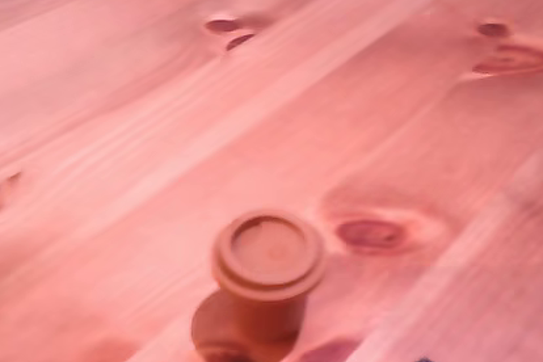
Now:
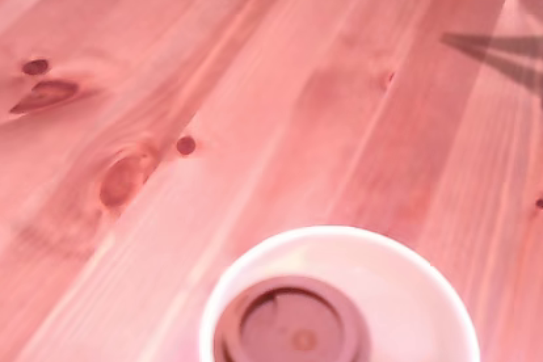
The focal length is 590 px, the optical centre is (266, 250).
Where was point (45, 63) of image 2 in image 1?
[503, 28]
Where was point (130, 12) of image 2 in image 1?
out of view
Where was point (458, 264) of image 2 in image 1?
out of view
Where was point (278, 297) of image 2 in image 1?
moved
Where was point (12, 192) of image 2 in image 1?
[497, 156]
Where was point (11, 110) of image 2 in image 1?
[473, 69]
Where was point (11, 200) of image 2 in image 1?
[498, 165]
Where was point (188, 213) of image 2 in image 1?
out of view
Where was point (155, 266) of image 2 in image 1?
out of view
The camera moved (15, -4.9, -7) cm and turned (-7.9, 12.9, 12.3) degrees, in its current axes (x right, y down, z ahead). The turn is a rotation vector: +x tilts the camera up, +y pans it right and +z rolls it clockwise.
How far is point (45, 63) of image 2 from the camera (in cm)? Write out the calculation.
Same point in image 1: (503, 28)
Lens distortion: small
With the camera's turn undone = (503, 28) rotated by (7.9, -12.9, -12.3) degrees = (310, -88)
Parallax in x = 310 - 45 = 265 px
Pixels from centre = 310 - 266 = 44 px
Depth = (focal length * move right - pixels from centre * move ahead) / parallax = (590 * 15 - 44 * (-7)) / 265 = (8850 - (-308)) / 265 = 9158 / 265 = 34.6 cm
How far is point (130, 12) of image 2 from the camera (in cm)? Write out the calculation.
Same point in image 1: out of view, so can't triangulate
Depth ~ 37.9 cm
